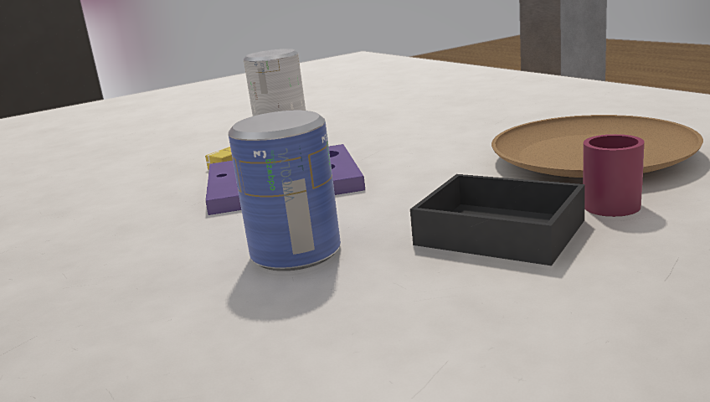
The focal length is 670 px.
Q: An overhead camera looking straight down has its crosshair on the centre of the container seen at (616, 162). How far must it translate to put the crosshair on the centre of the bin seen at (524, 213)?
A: 0.105 metres
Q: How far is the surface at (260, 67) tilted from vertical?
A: 0 deg
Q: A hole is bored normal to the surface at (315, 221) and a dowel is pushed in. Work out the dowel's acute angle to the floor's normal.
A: 90 deg
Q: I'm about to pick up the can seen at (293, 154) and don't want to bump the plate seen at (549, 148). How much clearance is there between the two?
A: 0.198 metres
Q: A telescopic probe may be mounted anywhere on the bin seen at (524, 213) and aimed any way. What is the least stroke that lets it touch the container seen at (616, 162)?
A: 0.015 metres
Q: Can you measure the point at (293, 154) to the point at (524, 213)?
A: 0.207 metres
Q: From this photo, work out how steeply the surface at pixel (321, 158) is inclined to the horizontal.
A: 90 deg
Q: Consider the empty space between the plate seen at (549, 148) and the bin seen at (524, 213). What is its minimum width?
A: 0.063 metres
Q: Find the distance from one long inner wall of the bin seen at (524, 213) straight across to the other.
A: 0.080 metres
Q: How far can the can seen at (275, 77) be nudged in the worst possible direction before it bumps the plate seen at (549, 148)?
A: 0.293 metres
